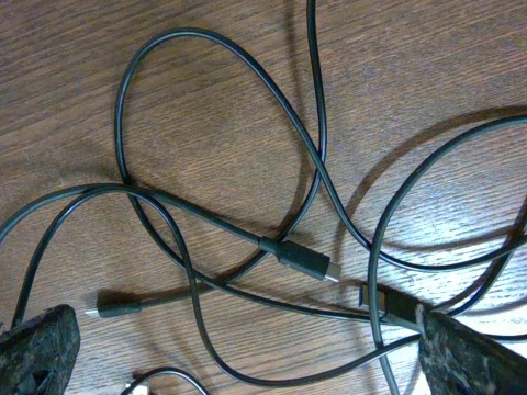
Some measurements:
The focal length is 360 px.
Is the small plug @ (298, 257) to the gripper's left or to its right? Return JSON. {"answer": "right"}
how much further does the gripper need to advance to be level with the small plug @ (298, 257)
(in inches) Return JSON. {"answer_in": 2.9}
